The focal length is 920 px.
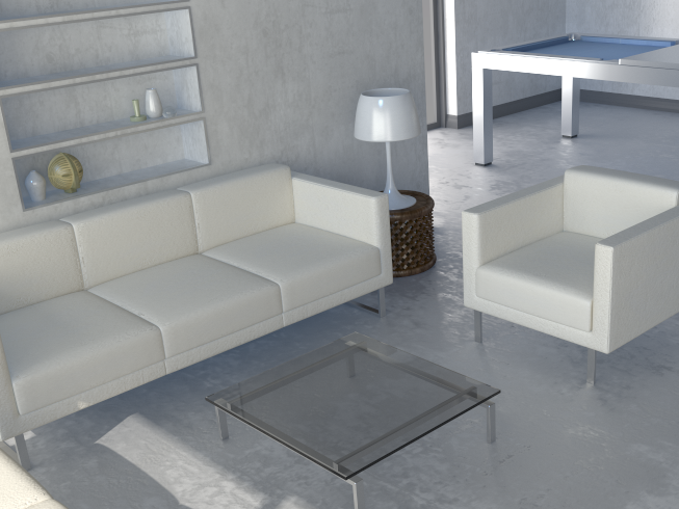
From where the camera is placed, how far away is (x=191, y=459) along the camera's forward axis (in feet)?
10.8

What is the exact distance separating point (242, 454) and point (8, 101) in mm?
1884

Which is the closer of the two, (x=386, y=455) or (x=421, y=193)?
(x=386, y=455)

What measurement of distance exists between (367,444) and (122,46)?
236 cm

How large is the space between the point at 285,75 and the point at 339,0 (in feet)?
1.66

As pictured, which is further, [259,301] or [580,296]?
[259,301]

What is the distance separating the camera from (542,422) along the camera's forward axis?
11.0 ft

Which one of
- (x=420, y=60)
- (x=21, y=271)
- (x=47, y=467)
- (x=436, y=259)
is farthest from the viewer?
(x=420, y=60)

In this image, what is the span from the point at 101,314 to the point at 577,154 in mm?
4412

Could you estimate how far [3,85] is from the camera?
3.91 metres

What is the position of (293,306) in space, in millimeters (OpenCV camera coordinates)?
(-193, 225, 3940)

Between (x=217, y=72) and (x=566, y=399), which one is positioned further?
(x=217, y=72)

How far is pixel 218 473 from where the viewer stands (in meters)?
3.20

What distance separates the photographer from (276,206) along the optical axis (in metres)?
4.53

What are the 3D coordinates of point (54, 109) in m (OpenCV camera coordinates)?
(-1.25, -0.64, 4.19)

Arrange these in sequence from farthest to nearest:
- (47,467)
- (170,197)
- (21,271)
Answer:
(170,197) > (21,271) > (47,467)

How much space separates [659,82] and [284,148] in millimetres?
2382

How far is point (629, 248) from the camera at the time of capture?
11.2 feet

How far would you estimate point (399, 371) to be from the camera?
134 inches

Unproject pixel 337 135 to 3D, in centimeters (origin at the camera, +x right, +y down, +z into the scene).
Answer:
(-1, -64, 501)

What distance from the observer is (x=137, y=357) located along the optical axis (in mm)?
3483

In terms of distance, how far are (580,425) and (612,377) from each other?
1.34 feet

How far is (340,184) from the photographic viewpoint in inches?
173
